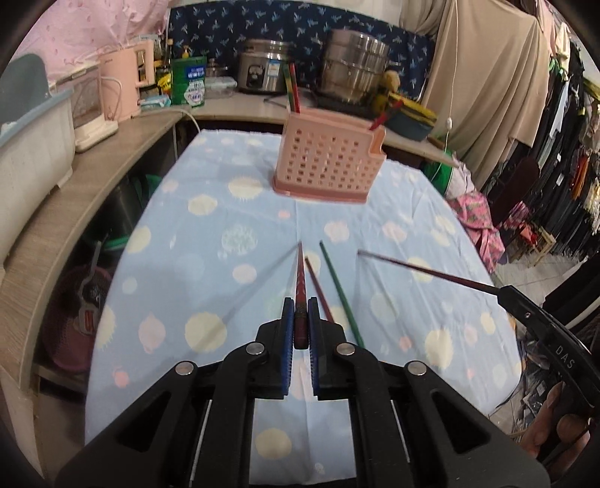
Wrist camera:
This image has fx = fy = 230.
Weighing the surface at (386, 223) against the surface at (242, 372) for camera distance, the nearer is the surface at (242, 372).
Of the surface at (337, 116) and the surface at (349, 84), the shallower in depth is the surface at (337, 116).
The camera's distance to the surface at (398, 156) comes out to 86.8 cm.
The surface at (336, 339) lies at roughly 8.1 cm from the camera.
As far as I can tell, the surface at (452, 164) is 77.9 cm from the camera.
